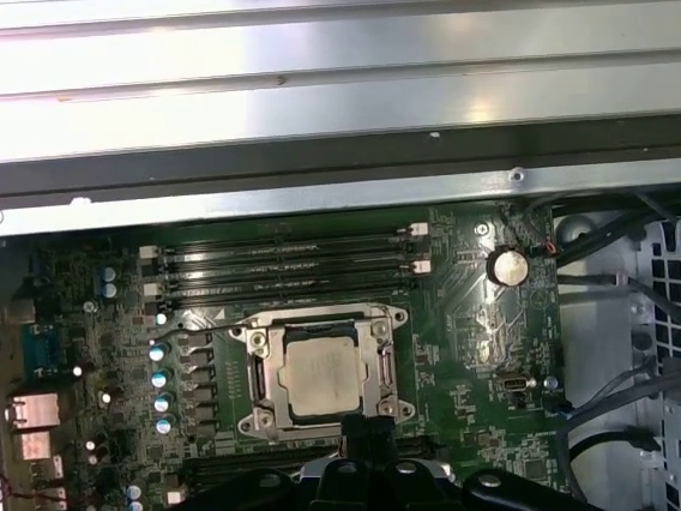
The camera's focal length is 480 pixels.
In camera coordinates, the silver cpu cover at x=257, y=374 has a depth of 0.272 m.
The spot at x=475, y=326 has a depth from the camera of 0.281 m.
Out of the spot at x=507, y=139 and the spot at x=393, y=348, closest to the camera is the spot at x=507, y=139.
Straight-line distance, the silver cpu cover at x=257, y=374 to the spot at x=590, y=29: 0.300 m.
